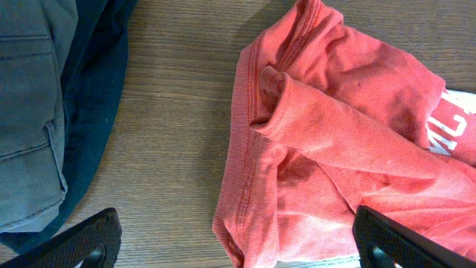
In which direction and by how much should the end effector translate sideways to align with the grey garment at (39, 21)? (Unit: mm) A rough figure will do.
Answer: For the grey garment: 112 mm left.
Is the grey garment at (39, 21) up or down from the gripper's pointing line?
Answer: Shift up.
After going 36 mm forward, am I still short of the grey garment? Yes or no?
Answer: Yes
